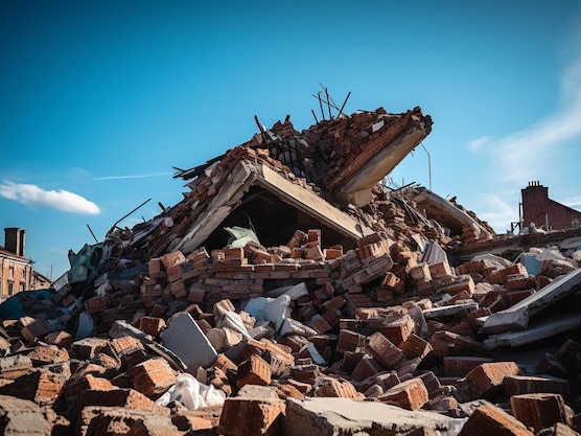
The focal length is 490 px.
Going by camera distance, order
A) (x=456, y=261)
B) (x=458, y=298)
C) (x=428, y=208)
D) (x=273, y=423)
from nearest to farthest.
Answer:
(x=273, y=423) < (x=458, y=298) < (x=456, y=261) < (x=428, y=208)

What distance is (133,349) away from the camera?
415 cm

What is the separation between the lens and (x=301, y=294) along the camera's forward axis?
6.58m

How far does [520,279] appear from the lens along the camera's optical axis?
5600mm

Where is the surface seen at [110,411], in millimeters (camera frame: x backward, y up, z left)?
(-2649, -1043, 972)

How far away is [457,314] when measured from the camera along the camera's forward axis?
539 centimetres

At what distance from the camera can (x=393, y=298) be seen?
21.7ft

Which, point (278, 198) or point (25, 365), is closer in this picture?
point (25, 365)

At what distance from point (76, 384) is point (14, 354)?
1.85m

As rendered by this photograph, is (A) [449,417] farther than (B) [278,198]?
No

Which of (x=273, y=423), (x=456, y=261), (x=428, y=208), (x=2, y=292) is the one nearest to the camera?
(x=273, y=423)

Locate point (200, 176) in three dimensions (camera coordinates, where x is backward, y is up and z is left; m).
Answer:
(-11.03, 0.94, 2.04)

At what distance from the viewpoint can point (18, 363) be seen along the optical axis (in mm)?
4087

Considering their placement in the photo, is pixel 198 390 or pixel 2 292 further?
pixel 2 292

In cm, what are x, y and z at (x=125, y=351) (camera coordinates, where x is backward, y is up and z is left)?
(-425, -116, 142)

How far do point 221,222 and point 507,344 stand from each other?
18.6 feet

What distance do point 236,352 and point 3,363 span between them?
1.94m

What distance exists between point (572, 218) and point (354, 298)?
26.4 meters

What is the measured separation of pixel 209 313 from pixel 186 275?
95 centimetres

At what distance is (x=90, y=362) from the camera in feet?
13.6

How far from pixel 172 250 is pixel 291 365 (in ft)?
15.8

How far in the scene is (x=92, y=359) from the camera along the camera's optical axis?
436 cm

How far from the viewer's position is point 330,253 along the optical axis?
7.74 meters
